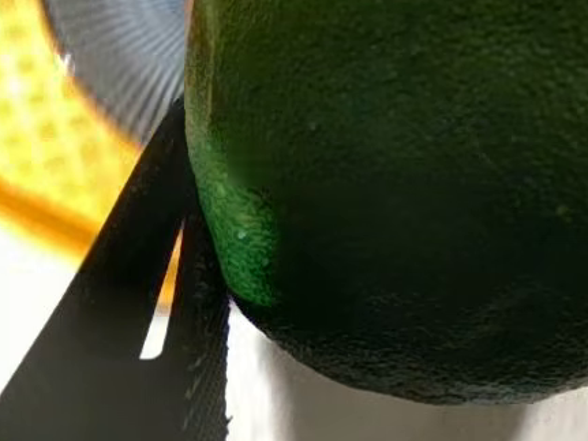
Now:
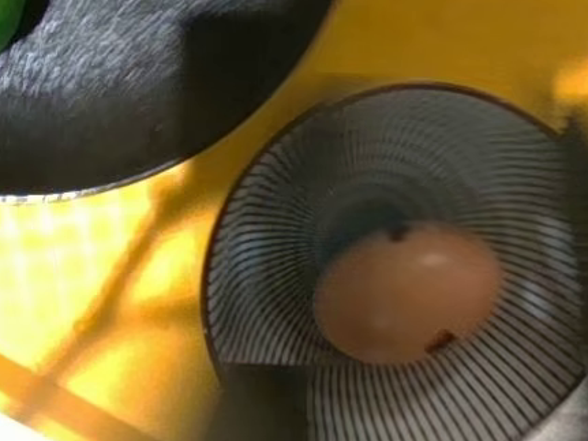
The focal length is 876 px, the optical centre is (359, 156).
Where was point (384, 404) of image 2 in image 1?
hidden
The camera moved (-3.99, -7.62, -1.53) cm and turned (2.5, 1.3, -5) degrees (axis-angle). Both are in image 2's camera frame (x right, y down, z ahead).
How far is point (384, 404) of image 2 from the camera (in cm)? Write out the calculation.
In image 1: hidden, so can't triangulate
Depth ≈ 22.9 cm
